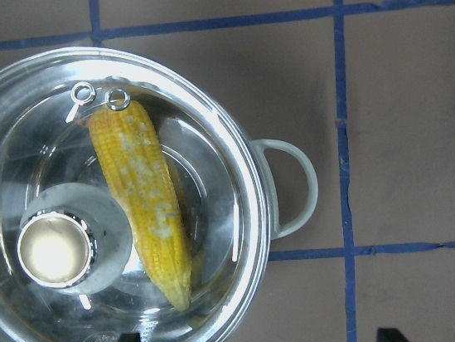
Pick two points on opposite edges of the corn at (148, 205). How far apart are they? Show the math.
True size ≈ 17.5 cm
Opposite edges: (114, 110), (185, 309)
Size in the image = sqrt((185 - 114)^2 + (309 - 110)^2) = 211 px
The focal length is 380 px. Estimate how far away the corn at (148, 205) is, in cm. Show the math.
Distance = focal length * true size / size in the image = 380 * 17.5 / 211 = 31.5 cm
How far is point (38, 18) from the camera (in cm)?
39.1
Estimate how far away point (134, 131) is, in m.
0.30
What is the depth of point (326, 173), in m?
0.39
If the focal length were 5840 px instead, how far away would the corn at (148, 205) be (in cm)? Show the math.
Distance = focal length * true size / size in the image = 5840 * 17.5 / 211 = 484.4 cm
